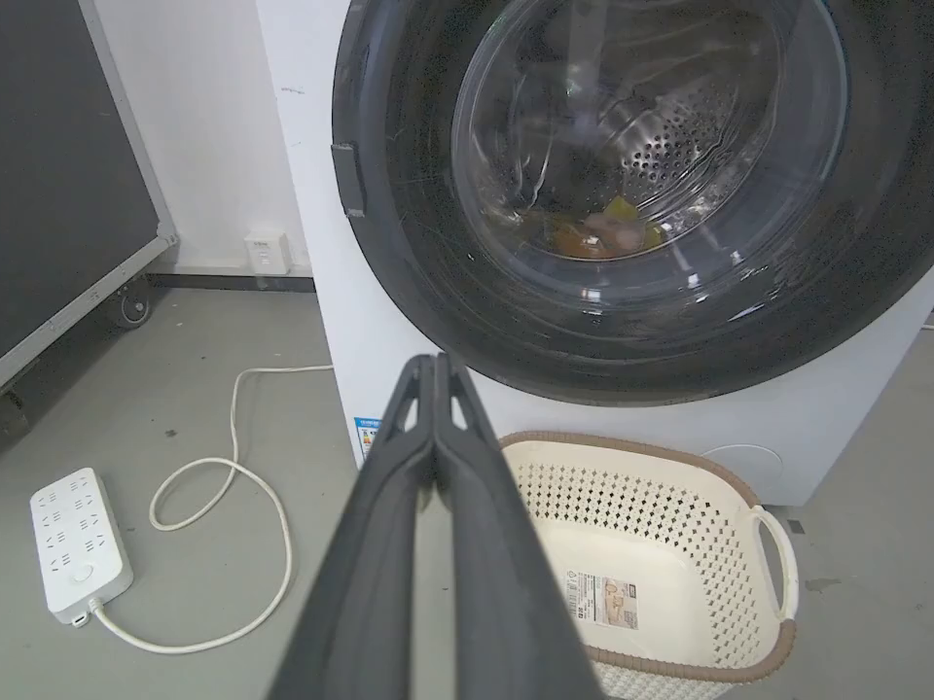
Input: Suppose the picture is rotated 270 degrees clockwise. Is the big white front-loading washing machine located at (x=645, y=195) then in the bottom or top half?
Output: Top.
Input: If the big white front-loading washing machine located at (x=645, y=195) slid sideways at a constant speed, which way, left or right, would get it out of the photo sooner?
Output: Right.
